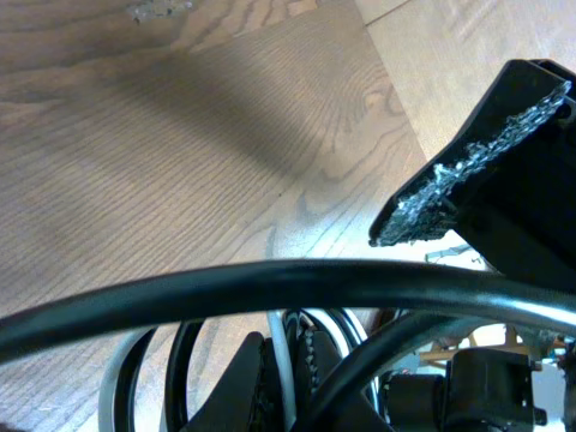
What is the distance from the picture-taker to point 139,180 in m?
0.29

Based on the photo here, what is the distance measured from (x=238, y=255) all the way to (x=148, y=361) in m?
0.12

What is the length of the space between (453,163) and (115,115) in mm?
257

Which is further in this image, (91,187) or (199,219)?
(199,219)

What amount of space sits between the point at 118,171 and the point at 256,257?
0.14 meters

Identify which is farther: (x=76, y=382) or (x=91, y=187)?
(x=91, y=187)

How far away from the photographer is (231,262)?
0.34 metres

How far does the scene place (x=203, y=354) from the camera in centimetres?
29.4

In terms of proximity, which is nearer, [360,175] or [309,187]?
[309,187]

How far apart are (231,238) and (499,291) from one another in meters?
0.31

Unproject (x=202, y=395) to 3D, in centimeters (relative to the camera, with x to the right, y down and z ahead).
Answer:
(-6.3, 13.2, 28.5)

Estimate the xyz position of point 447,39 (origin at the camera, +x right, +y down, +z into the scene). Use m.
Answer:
(0.289, -0.323, 0.706)

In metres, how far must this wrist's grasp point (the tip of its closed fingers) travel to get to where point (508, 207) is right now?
0.10

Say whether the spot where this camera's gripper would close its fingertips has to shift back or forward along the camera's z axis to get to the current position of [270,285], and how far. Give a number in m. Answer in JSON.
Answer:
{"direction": "back", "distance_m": 0.048}

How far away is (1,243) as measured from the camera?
21.2 centimetres

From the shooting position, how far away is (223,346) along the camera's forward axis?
311 mm

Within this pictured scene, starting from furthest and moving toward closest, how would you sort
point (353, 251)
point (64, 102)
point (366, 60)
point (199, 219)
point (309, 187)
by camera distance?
point (366, 60) → point (353, 251) → point (309, 187) → point (199, 219) → point (64, 102)

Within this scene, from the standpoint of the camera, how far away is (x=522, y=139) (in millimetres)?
128

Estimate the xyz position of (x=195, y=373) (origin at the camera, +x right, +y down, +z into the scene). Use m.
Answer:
(-0.068, 0.116, 0.285)

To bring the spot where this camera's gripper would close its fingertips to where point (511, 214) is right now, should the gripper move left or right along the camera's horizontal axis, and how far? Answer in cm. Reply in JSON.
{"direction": "right", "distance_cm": 8.4}

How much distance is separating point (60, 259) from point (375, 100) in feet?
1.95

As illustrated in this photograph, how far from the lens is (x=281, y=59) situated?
0.48m

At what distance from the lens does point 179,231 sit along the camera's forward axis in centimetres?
30.5

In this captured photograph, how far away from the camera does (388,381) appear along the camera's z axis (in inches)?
16.67

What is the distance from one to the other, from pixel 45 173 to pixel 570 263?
27.2cm

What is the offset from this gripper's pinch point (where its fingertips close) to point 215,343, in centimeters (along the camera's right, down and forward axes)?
(-5.6, 6.6, 21.1)

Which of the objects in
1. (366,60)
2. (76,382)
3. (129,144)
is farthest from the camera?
(366,60)
